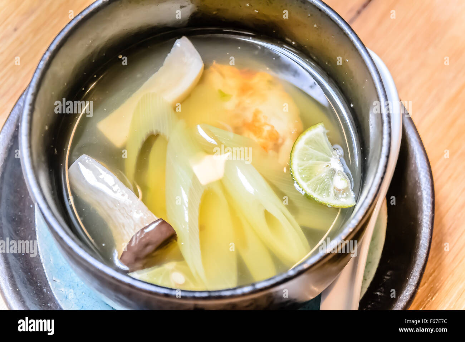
[INFO] camera range to the lime slice at [320, 169]: 21.2 centimetres
[INFO] sensor-to-leek segment at [184, 196] distance: 20.7 centimetres
[INFO] far object pixel [443, 197] vs pixel [202, 278]: Pixel [443, 197]
